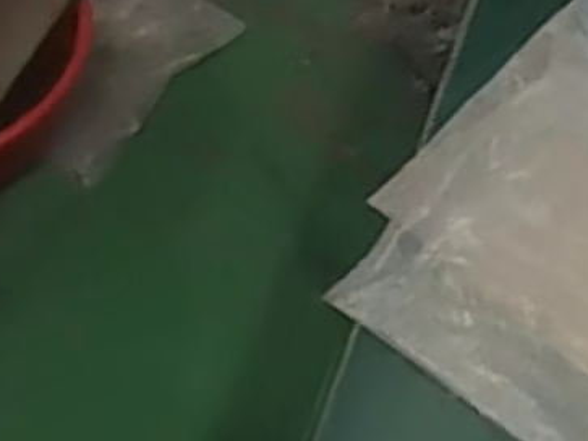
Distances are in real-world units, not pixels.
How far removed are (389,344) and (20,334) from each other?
82.0 centimetres

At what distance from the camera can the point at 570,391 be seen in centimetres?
66.7

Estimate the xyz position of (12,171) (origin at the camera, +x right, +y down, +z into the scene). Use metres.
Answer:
(-0.354, -0.062, 1.419)

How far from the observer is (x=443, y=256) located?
69.2 cm

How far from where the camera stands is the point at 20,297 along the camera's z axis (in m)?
1.405

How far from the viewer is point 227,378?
55.08 inches

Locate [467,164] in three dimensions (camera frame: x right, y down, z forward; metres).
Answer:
(0.110, -0.036, 0.715)

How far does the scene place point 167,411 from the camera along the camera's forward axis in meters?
1.378

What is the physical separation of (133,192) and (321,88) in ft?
0.999

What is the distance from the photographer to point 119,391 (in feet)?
4.520

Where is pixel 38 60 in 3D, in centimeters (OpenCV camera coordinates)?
(-31.6, -19.7, 139.3)

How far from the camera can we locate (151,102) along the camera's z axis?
157.8 centimetres

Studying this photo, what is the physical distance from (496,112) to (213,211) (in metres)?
0.799

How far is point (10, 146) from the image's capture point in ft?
4.566

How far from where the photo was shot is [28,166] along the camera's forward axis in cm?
145.6
